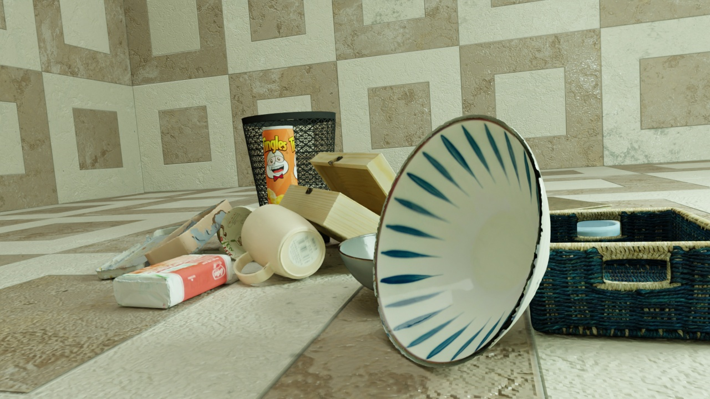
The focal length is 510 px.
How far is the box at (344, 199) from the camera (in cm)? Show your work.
Edge pixels: (282, 199), (386, 198)
Real span ≈ 14.8 cm
Span in the image = √((386 - 282)² + (199 - 198)²) = 104 px
Distance from the camera = focal length · real span / span in the image = 510 · 14.8 / 104 = 72.6 cm
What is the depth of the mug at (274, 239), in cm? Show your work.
Edge pixels: (235, 260), (323, 260)
Real span ≈ 10.9 cm
Span in the image = 323 - 235 = 88 px
Distance from the camera = focal length · real span / span in the image = 510 · 10.9 / 88 = 63.2 cm
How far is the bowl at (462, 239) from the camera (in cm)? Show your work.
Edge pixels: (458, 117), (458, 364)
Real span ≈ 18.1 cm
Span in the image = 364 - 117 = 247 px
Distance from the camera = focal length · real span / span in the image = 510 · 18.1 / 247 = 37.4 cm
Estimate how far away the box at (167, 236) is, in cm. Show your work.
Edge pixels: (96, 270), (229, 211)
Real span ≈ 22.4 cm
Span in the image = √((229 - 96)² + (270 - 211)²) = 145 px
Distance from the camera = focal length · real span / span in the image = 510 · 22.4 / 145 = 78.8 cm
